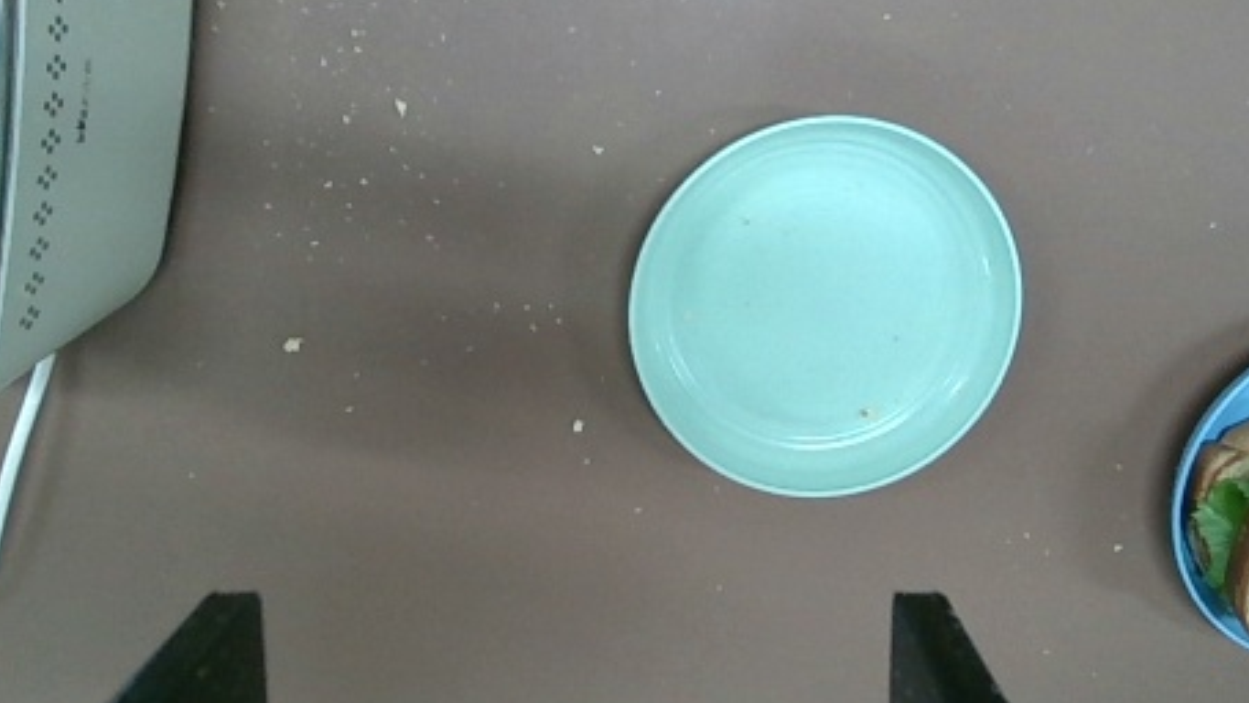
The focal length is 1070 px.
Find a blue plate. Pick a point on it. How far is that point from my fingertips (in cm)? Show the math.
Where the fingertips would meet: at (581, 614), depth: about 16.4 cm
Blue plate: at (824, 303), depth: about 55.2 cm
Ahead = object depth - fingertip depth = 55.2 - 16.4 = 38.8 cm
Right of the fingertips: about 10.2 cm
Down from the fingertips: about -1.5 cm
Distance = sqrt(ahead^2 + right^2 + down^2) = sqrt(38.8^2 + 10.2^2 + (-1.5)^2) = 40.1 cm
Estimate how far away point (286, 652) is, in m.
0.575
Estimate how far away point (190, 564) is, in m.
0.560
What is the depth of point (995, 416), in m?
0.575
